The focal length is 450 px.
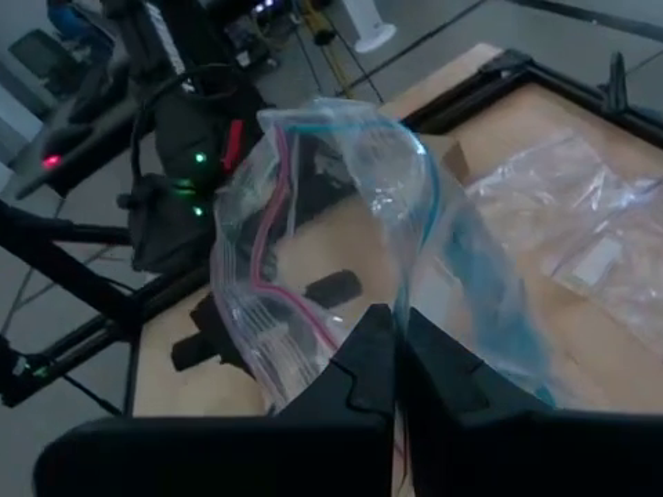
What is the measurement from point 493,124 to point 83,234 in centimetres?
59.2

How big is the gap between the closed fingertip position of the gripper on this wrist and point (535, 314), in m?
0.355

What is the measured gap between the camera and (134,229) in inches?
14.01

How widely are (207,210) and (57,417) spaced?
78.67 inches

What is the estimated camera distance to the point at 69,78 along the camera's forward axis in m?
4.596

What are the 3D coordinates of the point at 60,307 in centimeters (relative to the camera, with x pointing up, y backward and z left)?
(-32.8, -254.3, 151.6)

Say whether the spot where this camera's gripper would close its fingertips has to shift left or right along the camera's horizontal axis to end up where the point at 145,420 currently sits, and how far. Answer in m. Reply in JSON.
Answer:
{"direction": "left", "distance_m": 0.029}

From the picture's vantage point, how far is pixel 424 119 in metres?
0.702

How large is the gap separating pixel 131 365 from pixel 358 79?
8.104ft

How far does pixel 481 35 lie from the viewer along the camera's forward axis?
8.043 feet

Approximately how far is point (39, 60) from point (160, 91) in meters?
5.132

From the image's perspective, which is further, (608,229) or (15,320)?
(15,320)

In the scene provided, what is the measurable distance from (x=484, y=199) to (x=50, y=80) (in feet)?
17.153

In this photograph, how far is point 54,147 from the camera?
94.5cm

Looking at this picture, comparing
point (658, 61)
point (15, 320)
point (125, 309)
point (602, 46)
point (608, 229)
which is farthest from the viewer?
point (15, 320)

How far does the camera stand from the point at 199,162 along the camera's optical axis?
0.391 m

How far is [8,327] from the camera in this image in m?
2.690

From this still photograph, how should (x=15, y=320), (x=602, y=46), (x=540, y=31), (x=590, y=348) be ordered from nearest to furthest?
(x=590, y=348) < (x=602, y=46) < (x=540, y=31) < (x=15, y=320)

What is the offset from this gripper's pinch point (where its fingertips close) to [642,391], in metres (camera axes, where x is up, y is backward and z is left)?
(-0.090, -0.222, -0.223)

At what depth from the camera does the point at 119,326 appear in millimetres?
726

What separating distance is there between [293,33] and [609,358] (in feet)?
13.146

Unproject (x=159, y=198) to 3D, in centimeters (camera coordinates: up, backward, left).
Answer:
(3.8, -34.6, 13.1)

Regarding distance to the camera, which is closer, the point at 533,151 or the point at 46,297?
the point at 533,151

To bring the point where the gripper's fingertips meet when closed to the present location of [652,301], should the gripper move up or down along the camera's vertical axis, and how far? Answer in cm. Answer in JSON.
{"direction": "down", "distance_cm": 2.6}

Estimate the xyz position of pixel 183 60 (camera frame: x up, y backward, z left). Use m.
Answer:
(0.180, -0.432, 0.141)

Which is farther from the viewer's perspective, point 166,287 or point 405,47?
point 405,47

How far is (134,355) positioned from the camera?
0.696 metres
